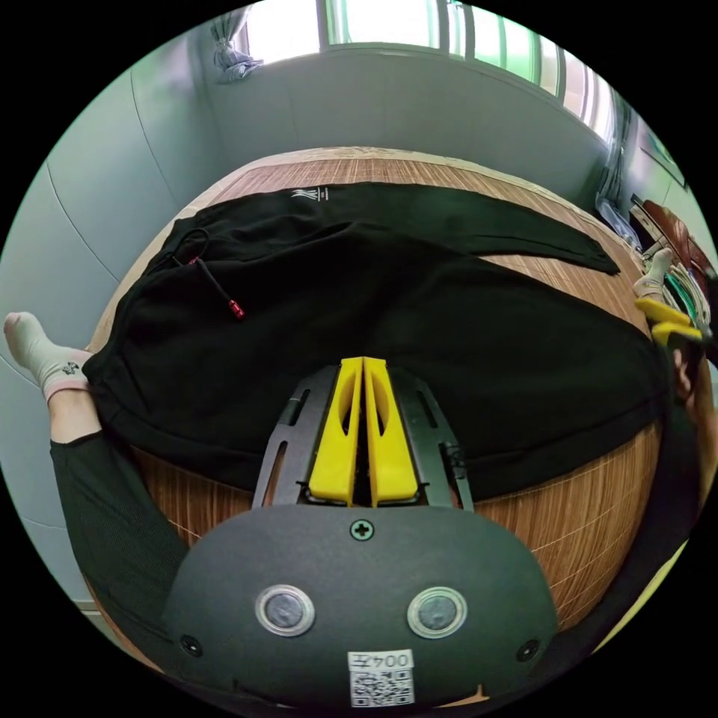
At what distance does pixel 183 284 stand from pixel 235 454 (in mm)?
225

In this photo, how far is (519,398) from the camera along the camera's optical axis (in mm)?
165

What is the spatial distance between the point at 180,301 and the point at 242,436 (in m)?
0.198

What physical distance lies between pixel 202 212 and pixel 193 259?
0.197 m

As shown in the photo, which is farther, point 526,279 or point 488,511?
point 526,279

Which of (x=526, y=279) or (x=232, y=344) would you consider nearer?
(x=232, y=344)

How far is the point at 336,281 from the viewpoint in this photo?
214mm

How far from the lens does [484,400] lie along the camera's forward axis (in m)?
0.167

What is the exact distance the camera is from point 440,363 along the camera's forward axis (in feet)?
0.603

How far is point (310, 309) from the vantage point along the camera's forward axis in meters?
0.205

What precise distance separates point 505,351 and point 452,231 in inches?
8.84

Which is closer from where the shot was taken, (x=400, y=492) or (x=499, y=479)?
(x=400, y=492)

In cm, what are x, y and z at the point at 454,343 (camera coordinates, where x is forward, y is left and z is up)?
(19.2, -9.0, 2.2)

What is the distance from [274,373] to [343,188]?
1.416ft

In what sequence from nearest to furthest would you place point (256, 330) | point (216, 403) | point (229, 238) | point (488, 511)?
point (488, 511), point (216, 403), point (256, 330), point (229, 238)

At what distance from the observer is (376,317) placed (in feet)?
0.668

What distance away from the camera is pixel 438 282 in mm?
224

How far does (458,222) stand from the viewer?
298mm

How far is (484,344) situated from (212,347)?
28.0cm

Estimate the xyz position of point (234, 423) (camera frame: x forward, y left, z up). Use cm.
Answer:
(15.9, 11.1, -5.0)

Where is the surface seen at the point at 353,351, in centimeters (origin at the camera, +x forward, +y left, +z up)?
(18.9, 0.8, 1.3)

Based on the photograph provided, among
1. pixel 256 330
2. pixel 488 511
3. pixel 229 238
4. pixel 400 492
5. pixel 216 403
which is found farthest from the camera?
pixel 229 238

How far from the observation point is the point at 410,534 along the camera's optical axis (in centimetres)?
4.4
